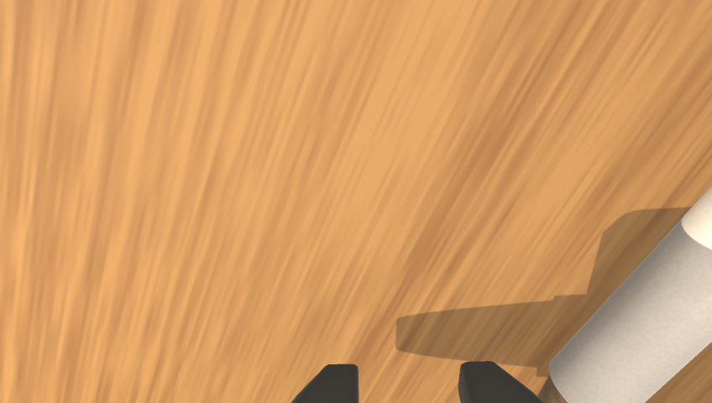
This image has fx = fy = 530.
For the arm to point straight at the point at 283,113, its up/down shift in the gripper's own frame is five centimetres up.
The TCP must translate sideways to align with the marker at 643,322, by four centimetres to the right.
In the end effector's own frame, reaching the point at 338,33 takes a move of one centimetre to the left, seven centimetres up and one centimetre forward.
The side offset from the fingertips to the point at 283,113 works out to two centimetres to the left.
